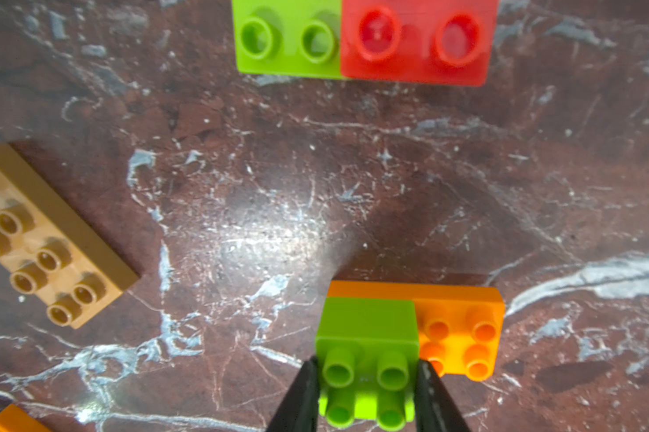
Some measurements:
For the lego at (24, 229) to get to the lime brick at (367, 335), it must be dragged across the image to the right.
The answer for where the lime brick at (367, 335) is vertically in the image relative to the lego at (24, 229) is down.
